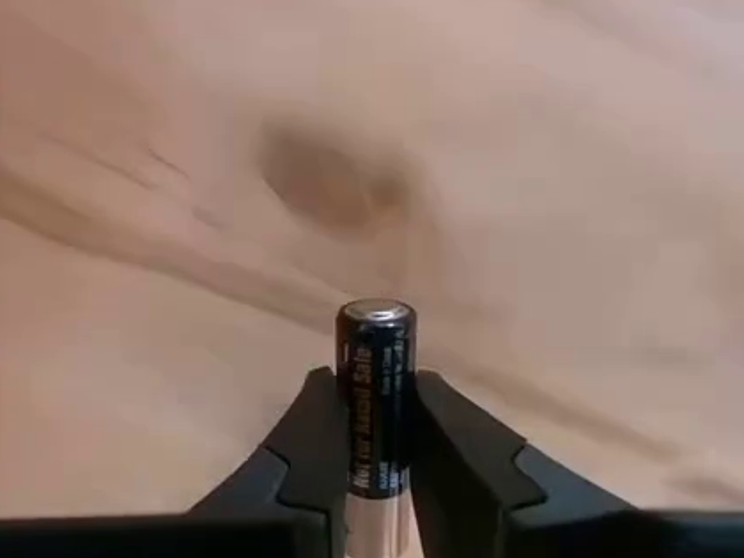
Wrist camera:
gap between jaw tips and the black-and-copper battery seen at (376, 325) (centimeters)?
approx. 2.2 cm

